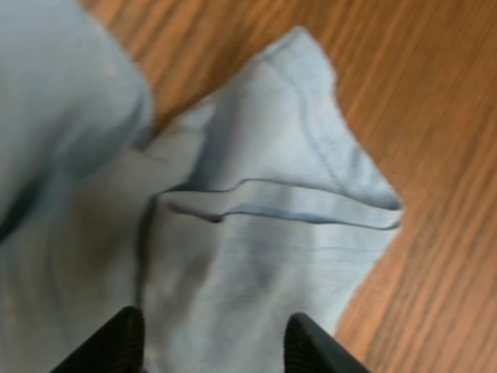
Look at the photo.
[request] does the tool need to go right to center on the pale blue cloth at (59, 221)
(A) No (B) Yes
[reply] A
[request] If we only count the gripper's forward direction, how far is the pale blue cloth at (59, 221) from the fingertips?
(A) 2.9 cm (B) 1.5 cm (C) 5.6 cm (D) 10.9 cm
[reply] A
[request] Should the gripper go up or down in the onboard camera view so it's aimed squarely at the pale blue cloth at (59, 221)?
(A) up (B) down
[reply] A
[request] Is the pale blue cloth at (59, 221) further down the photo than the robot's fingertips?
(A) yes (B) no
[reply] B
